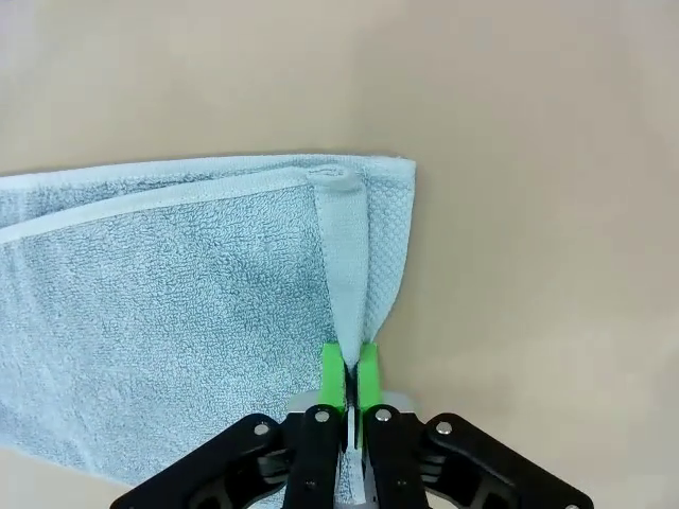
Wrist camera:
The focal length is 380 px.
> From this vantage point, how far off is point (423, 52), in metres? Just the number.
0.127
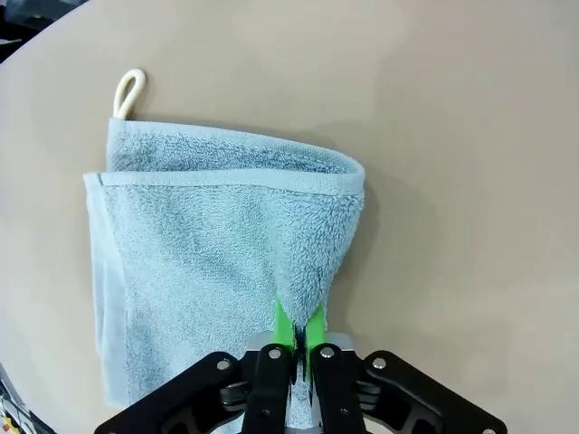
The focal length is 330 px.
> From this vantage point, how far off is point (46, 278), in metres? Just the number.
0.256
